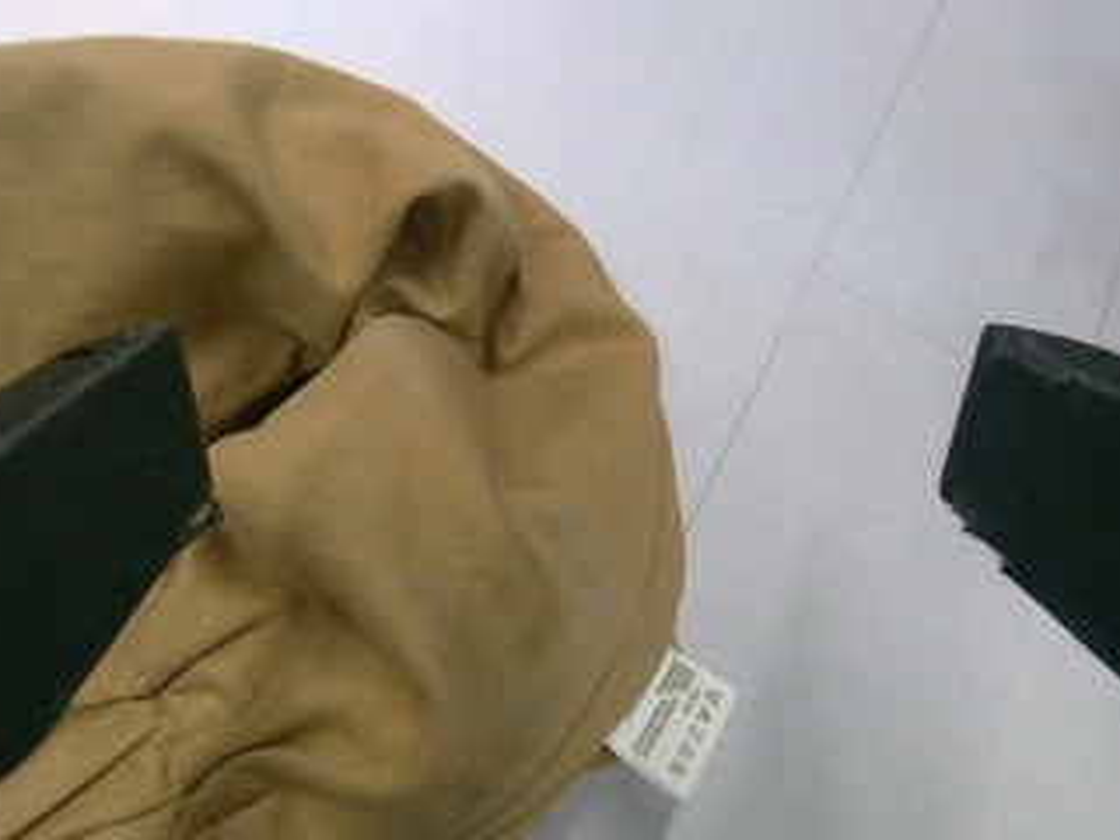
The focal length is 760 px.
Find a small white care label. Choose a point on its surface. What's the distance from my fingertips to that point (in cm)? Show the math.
Where the fingertips would meet: at (551, 387), depth: about 10.8 cm
Small white care label: at (673, 722), depth: about 14.4 cm
Forward = object depth - fingertip depth = 14.4 - 10.8 = 3.6 cm
Right of the fingertips: about 2.5 cm
Down from the fingertips: about 6.2 cm
Distance = sqrt(forward^2 + right^2 + down^2) = sqrt(3.6^2 + 2.5^2 + 6.2^2) = 7.6 cm
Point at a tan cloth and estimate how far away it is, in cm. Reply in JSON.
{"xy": [355, 435], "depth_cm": 13.2}
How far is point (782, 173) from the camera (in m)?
0.256
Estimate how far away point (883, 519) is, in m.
0.210
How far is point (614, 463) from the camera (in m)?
0.152
